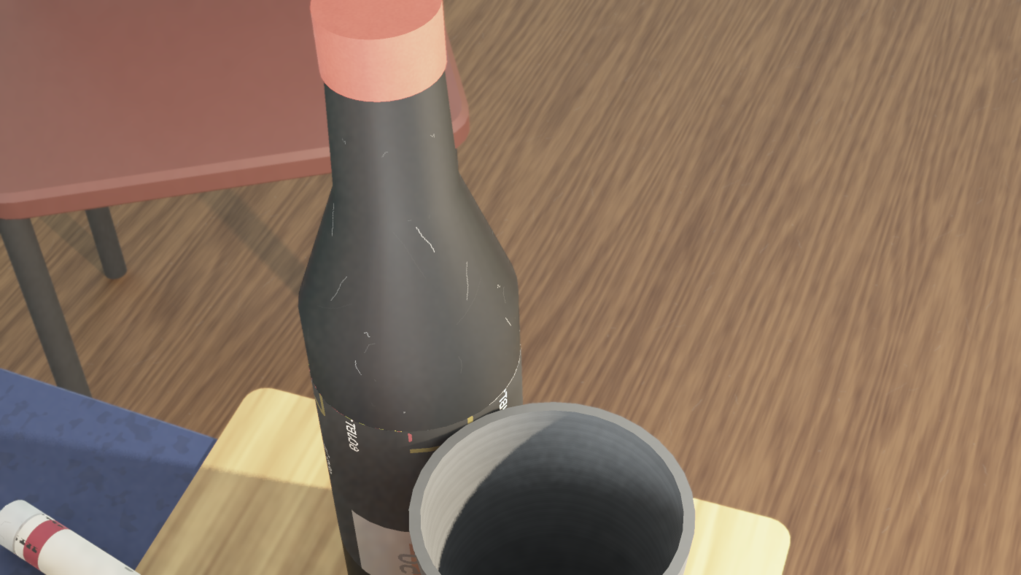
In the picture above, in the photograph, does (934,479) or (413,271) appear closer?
(413,271)

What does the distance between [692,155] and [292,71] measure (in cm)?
76.0

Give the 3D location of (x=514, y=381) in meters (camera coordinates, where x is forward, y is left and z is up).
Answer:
(0.408, -0.001, -0.026)

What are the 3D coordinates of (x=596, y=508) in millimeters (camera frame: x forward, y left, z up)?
(418, -25, -63)

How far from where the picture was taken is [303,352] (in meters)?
1.730

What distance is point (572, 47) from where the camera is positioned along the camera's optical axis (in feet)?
7.064

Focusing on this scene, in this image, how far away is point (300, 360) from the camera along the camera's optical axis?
67.72 inches

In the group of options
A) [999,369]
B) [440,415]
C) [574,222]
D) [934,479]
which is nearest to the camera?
[440,415]

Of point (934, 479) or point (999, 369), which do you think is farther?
point (999, 369)

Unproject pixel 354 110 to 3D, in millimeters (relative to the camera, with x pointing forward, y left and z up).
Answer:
(338, 36, 41)

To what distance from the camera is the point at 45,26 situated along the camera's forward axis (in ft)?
4.648

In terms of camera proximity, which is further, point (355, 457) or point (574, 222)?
point (574, 222)

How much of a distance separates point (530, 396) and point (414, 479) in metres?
1.266

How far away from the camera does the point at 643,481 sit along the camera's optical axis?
398 mm

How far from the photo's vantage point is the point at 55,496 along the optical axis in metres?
0.527

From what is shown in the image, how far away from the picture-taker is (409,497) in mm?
413

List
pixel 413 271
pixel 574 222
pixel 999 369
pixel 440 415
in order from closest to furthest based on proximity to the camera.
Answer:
pixel 413 271 → pixel 440 415 → pixel 999 369 → pixel 574 222

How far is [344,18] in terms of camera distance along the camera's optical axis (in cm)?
32.8

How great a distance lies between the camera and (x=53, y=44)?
1.394 metres

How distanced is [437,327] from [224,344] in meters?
1.408

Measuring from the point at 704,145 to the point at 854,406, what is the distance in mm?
484

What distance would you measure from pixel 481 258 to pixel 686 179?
5.185ft

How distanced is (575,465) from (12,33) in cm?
115.5
